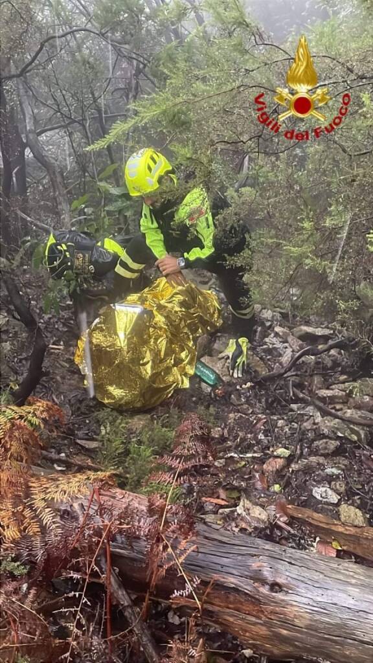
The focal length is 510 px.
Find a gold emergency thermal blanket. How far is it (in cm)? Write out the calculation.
Position in the image: (147, 344)
Edges: (92, 390), (212, 292)
Apparent size = √((212 - 92)² + (390 - 292)²) = 155 px
True size ≈ 93.0 cm
Distance from the camera = focal length × true size / apparent size = 510 × 93.0 / 155 = 306.0 cm
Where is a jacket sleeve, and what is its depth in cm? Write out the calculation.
Position in the image: (201, 225)
Edges: (195, 188), (201, 269)
Apparent size = √((201 - 195)² + (269 - 188)²) = 81 px
True size ≈ 44.1 cm
Distance from the camera = focal length × true size / apparent size = 510 × 44.1 / 81 = 277.7 cm
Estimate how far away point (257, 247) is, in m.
2.86
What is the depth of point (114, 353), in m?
3.12
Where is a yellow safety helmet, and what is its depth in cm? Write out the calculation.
Position in the image: (147, 171)
Edges: (126, 186), (166, 158)
Apparent size = √((166 - 126)² + (186 - 158)²) = 49 px
True size ≈ 26.4 cm
Distance from the camera = focal length × true size / apparent size = 510 × 26.4 / 49 = 274.8 cm
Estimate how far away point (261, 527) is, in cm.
265.5
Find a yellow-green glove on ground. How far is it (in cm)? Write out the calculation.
Position in the image: (237, 356)
Edges: (236, 377), (237, 338)
Apparent size = √((237 - 236)² + (377 - 338)²) = 39 px
True size ≈ 22.3 cm
Distance from the camera = focal length × true size / apparent size = 510 × 22.3 / 39 = 291.6 cm
